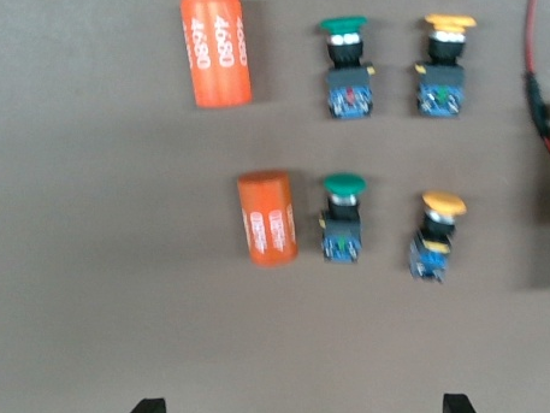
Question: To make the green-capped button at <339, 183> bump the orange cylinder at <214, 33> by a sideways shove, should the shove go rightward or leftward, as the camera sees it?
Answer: leftward

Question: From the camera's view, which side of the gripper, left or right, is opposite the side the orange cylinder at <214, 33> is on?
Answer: right

